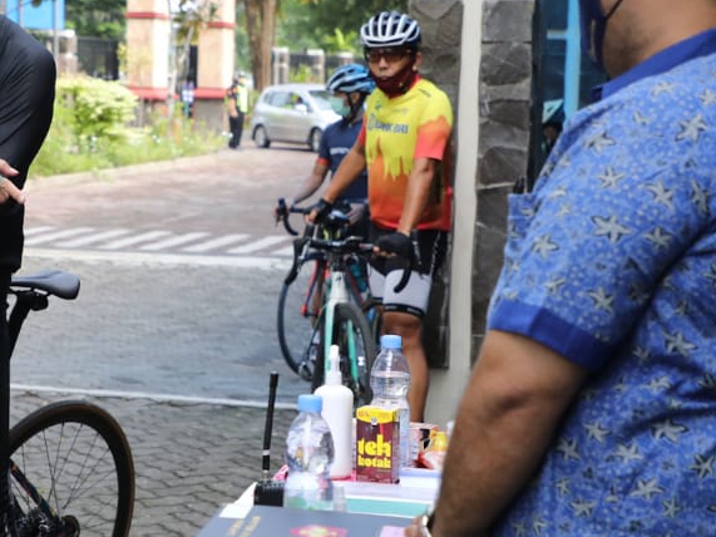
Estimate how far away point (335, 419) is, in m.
3.508
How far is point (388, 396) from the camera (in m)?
4.180
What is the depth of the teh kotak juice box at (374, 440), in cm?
339.8
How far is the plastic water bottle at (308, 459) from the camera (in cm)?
334.8
